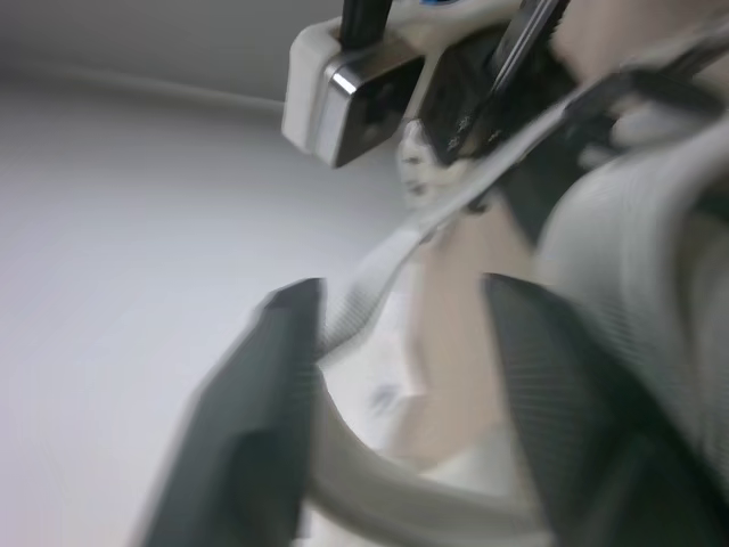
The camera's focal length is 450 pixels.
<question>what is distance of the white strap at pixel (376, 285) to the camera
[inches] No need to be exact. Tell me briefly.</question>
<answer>4 inches, roughly.</answer>
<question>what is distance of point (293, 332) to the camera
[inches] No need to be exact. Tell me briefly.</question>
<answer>3 inches, roughly.</answer>
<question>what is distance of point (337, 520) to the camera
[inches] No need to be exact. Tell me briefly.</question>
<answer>3 inches, roughly.</answer>
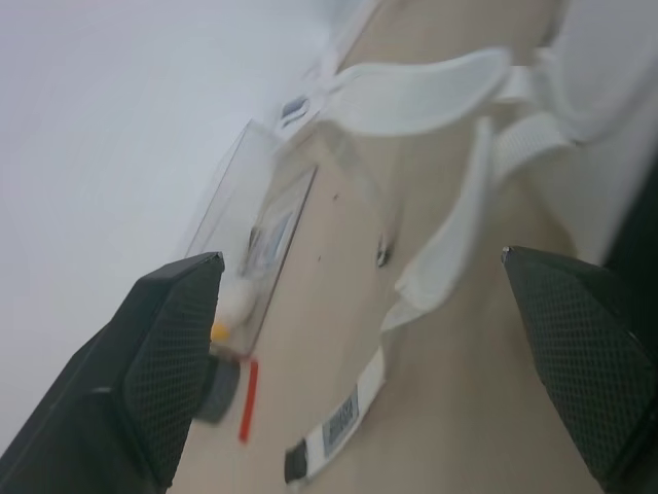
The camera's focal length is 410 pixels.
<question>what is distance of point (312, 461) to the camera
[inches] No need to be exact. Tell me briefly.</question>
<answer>9 inches, roughly.</answer>
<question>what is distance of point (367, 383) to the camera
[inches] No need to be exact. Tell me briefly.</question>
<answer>9 inches, roughly.</answer>
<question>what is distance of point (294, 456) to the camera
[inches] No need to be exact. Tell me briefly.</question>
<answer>10 inches, roughly.</answer>
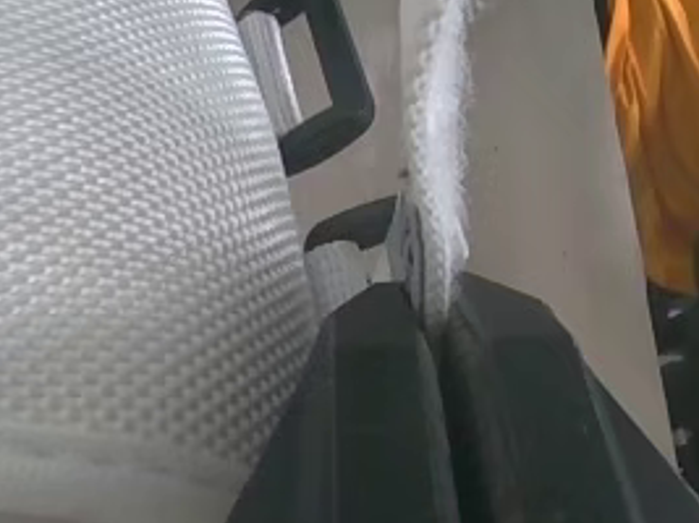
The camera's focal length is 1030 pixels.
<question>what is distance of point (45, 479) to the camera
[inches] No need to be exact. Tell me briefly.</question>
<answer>3 inches, roughly.</answer>
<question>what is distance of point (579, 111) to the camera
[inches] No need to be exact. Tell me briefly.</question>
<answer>12 inches, roughly.</answer>
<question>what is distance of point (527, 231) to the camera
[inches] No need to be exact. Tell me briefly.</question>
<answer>10 inches, roughly.</answer>
